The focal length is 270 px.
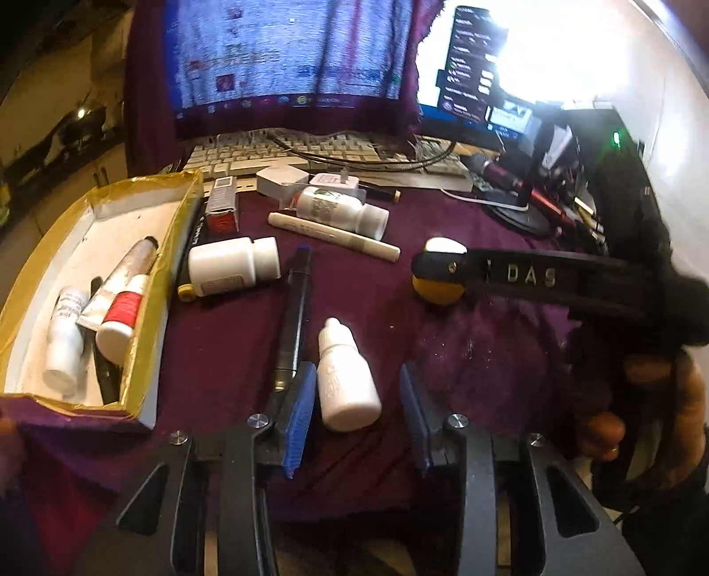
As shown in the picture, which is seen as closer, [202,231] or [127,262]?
[127,262]

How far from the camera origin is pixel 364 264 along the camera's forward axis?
210 mm

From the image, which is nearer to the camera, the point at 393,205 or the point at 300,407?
the point at 300,407

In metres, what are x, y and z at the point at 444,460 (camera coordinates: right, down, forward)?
(0.025, 0.044, 0.064)

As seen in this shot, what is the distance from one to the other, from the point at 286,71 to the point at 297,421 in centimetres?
41.0

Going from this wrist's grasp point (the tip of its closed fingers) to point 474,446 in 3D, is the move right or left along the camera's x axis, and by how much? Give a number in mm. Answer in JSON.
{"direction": "right", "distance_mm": 34}

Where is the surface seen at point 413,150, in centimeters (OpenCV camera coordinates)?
(8.5, -21.9, 34.7)

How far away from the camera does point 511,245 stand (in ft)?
0.851

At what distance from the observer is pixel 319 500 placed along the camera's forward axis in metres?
0.095

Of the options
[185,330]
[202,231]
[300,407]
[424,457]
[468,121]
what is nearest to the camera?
[424,457]

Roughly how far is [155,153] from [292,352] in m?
0.353

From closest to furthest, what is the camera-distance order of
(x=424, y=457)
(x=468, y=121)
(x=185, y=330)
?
(x=424, y=457) < (x=185, y=330) < (x=468, y=121)

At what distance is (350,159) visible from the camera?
12.83 inches

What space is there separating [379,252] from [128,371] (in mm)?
189

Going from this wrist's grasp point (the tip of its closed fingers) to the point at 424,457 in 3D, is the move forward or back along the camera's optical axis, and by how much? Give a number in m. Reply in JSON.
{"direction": "back", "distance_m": 0.063}

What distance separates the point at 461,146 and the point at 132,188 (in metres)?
0.549

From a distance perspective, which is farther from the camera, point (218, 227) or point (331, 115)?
point (331, 115)

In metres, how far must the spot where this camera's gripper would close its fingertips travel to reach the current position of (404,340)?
0.045

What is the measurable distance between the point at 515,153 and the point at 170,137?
57.9 centimetres

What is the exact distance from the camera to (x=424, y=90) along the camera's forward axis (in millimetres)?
333

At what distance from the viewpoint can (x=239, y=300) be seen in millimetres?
172

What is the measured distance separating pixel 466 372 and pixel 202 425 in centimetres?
14.8

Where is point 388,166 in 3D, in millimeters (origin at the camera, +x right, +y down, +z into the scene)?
(45, -183, 337)

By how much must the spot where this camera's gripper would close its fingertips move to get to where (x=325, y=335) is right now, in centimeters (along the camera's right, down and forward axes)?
(-1.5, -1.7, 1.1)

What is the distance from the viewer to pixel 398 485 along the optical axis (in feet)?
0.333

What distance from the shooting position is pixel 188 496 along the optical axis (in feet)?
0.155

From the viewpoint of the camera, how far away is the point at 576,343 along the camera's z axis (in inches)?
4.00
